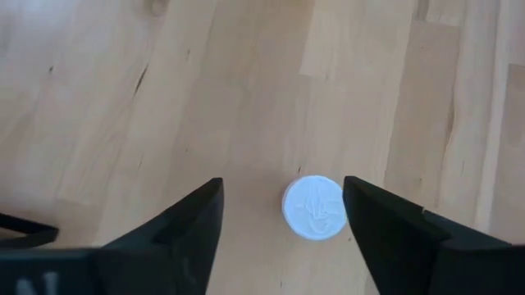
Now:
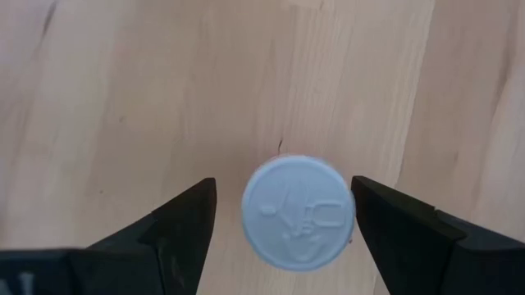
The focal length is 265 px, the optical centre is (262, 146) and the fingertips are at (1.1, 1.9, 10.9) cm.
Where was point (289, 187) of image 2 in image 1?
[311, 193]
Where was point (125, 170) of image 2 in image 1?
[189, 185]
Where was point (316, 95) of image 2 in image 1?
[323, 138]
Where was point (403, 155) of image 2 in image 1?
[383, 179]
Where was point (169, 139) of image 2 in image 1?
[221, 164]
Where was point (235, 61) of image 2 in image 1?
[268, 112]
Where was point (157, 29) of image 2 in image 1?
[214, 88]
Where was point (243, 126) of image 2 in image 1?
[272, 157]
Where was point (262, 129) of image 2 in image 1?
[286, 160]
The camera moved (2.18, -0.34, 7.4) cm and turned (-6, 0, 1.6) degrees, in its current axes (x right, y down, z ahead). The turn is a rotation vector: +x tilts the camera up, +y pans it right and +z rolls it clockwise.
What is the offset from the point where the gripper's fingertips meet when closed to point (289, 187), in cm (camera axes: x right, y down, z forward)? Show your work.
Match in image 1: (311, 193)
Lens distortion: small
Without the rotation = (311, 193) rotated by (6, 0, -1.6) degrees = (311, 163)
Shift in y = 163 - 187 = -24 px
Pixels from centre = 163 - 146 = 17 px
Depth = (focal length · move down - pixels from centre · move ahead) / shift = (265 · (-0.34) - 17 · 7.4) / (-24) = (-90.1 - 125.8) / (-24) = -215.9 / (-24) = 9.0 cm
Right of the camera = (x - centre x) · depth / focal length = (289 - 262) · 9.0 / 265 = 0.9 cm
Down from the camera = (y - centre y) · depth / focal length = (187 - 146) · 9.0 / 265 = 1.4 cm
From the fingertips = (right, down, depth) - fingertips = (0.9, 1.4, 9.0) - (1.1, 1.9, 10.9) = (-0.2, -0.5, -1.9) cm
If I closed now, would that point be between the fingertips? maybe
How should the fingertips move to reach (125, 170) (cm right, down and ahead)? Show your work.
Match in image 1: (189, 185)
Lens distortion: small
Without the rotation = (189, 185) rotated by (6, 0, -1.6) degrees = (190, 159)
Shift in x = 190 - 125 = 65 px
Pixels from centre = 190 - 262 = -72 px
Depth = (focal length · move right - pixels from centre · move ahead) / shift = (265 · 2.18 - (-72) · 7.4) / 65 = (577.7 - (-532.8)) / 65 = 1110.5 / 65 = 17.1 cm
Right of the camera = (x - centre x) · depth / focal length = (125 - 262) · 17.1 / 265 = -8.8 cm
Down from the camera = (y - centre y) · depth / focal length = (170 - 146) · 17.1 / 265 = 1.5 cm
From the fingertips = (right, down, depth) - fingertips = (-8.8, 1.5, 17.1) - (1.1, 1.9, 10.9) = (-9.9, -0.4, 6.2) cm
If I closed now, would that point be between the fingertips? no
